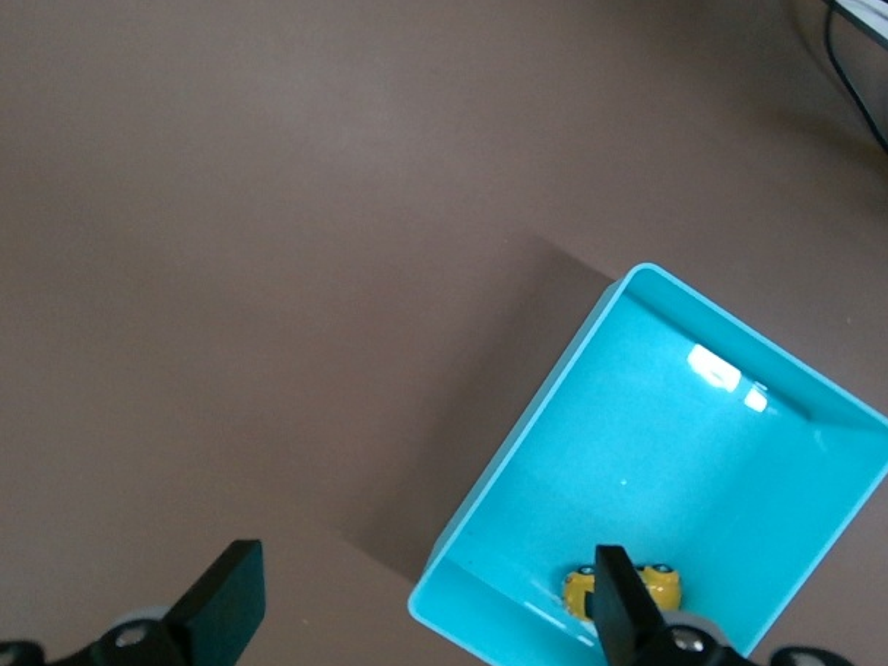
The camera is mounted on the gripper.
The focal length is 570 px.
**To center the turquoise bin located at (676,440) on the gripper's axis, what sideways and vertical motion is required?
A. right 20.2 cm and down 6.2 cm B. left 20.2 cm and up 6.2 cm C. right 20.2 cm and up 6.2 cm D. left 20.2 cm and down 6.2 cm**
A

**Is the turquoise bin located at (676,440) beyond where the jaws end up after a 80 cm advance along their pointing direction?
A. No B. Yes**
A

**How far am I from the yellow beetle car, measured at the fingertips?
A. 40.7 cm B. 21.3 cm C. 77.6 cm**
A

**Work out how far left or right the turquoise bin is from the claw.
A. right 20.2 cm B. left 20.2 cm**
A

